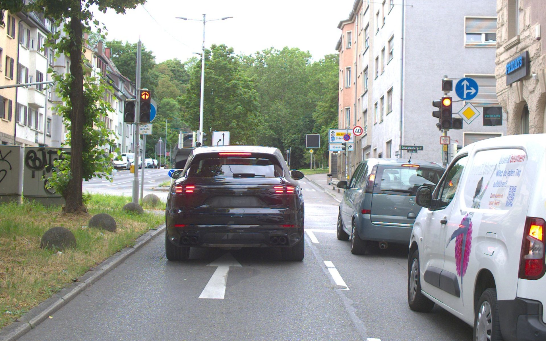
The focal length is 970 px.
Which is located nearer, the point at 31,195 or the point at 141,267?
the point at 141,267

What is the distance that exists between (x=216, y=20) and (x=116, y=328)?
48524 mm

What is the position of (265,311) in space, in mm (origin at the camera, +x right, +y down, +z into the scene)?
(-55, 1440, 9809)

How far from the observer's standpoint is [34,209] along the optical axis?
1872 cm

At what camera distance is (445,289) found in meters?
8.56

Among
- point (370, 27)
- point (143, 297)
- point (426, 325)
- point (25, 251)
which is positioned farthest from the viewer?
point (370, 27)

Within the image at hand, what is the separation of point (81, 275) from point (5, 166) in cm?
1105

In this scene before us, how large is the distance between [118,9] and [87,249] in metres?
8.41

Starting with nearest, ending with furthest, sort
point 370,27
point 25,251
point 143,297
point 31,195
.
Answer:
point 143,297, point 25,251, point 31,195, point 370,27

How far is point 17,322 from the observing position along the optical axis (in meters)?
8.33

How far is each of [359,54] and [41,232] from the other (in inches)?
2378

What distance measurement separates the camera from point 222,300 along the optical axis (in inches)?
408

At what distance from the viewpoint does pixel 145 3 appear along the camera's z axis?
20.2 metres

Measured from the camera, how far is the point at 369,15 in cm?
6868

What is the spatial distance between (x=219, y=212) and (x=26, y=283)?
3.68m

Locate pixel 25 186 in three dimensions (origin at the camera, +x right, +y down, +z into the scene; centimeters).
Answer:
(-540, 42, 2143)

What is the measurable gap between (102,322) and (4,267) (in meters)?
2.43

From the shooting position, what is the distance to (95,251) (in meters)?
13.3

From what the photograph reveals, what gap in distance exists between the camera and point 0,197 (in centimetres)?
2143

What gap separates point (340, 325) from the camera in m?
8.90

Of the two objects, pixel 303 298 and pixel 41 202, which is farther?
pixel 41 202

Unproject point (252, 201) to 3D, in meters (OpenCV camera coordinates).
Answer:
(-0.25, 0.46, 13.15)

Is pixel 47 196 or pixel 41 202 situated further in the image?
pixel 47 196
